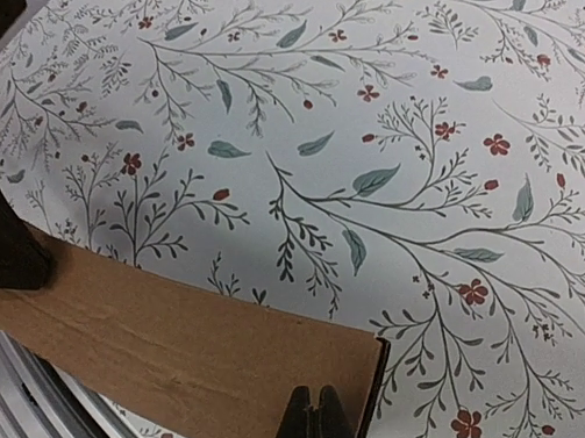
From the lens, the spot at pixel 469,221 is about 8.4 in away.
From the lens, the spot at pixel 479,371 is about 7.3 in away.
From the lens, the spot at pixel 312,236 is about 9.1 in away.
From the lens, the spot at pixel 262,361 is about 4.8 in away.
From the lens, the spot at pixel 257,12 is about 12.2 in away.
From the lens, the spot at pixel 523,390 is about 6.9 in away.
